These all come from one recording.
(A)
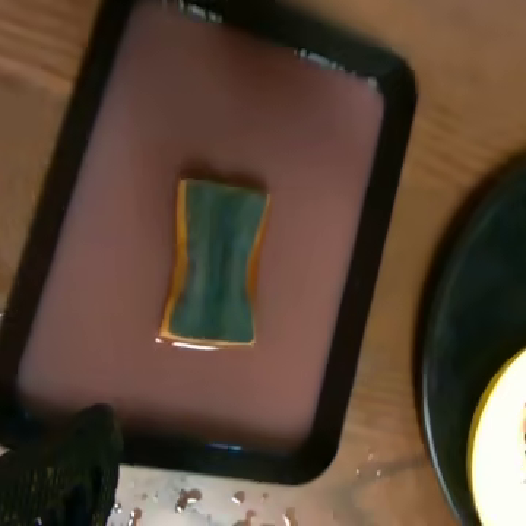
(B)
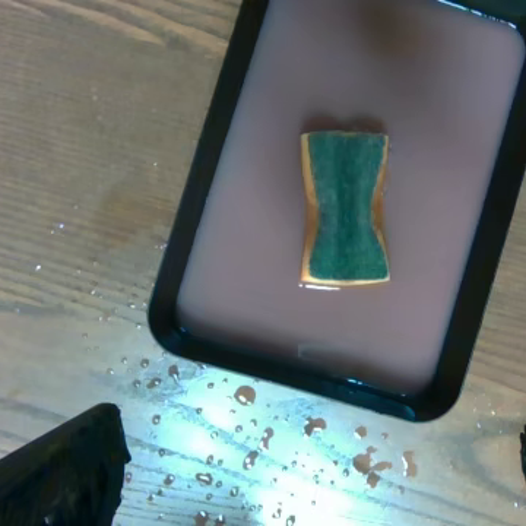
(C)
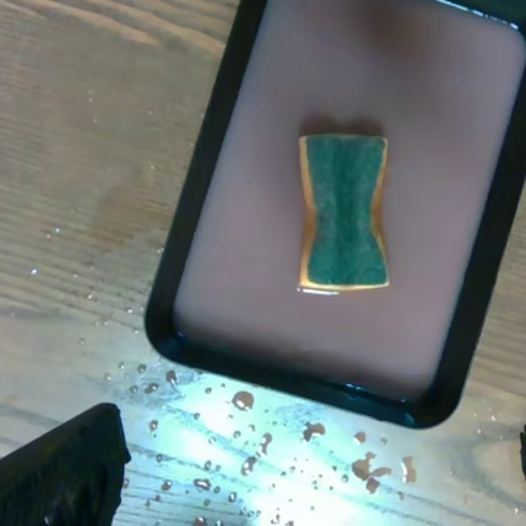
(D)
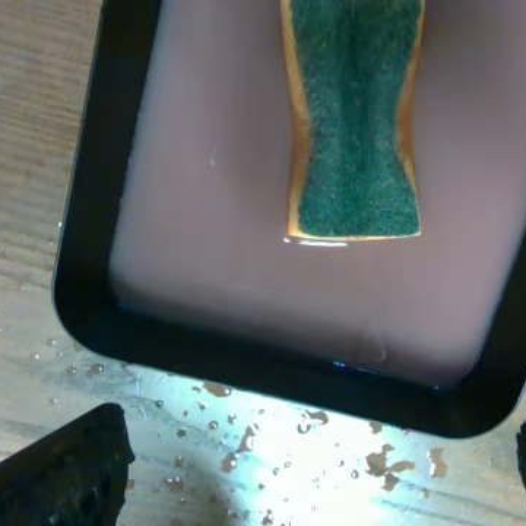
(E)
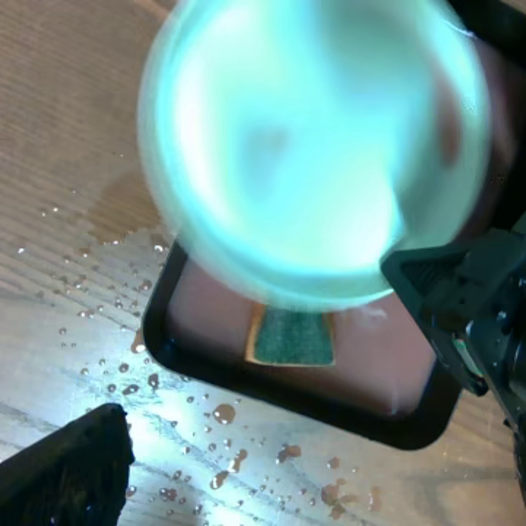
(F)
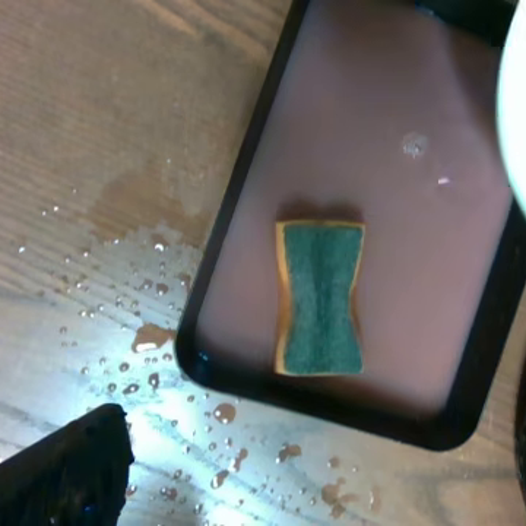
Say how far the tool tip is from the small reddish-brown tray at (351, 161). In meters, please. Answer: 0.232
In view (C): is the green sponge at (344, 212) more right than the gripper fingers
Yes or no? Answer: Yes
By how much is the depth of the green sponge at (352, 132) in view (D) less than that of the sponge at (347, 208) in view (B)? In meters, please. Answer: 0.105
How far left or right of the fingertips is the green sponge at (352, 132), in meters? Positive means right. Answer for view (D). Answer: 0.011
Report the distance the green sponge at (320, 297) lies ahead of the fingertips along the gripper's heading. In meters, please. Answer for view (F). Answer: 0.172
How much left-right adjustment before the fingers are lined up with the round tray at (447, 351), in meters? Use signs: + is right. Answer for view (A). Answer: 0.090
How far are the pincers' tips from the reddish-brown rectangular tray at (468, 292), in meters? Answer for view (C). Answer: 0.237
